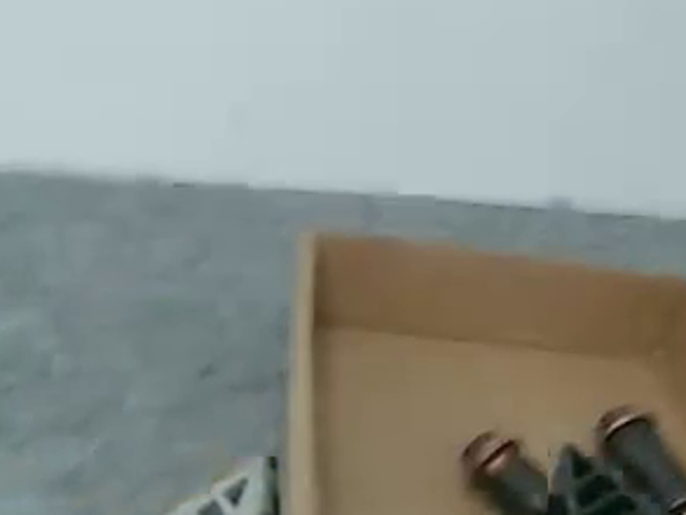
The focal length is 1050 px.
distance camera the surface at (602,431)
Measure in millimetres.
Roughly 337 millimetres.
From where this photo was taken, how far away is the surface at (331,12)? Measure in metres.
The camera is 0.44 metres from the surface at (331,12).
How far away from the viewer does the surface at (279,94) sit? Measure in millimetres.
Estimated at 452 millimetres.
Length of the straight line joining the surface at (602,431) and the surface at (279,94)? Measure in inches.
I'd say 8 inches.
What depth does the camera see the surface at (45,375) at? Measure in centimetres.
It's 34 centimetres away.
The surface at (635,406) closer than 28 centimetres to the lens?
No.
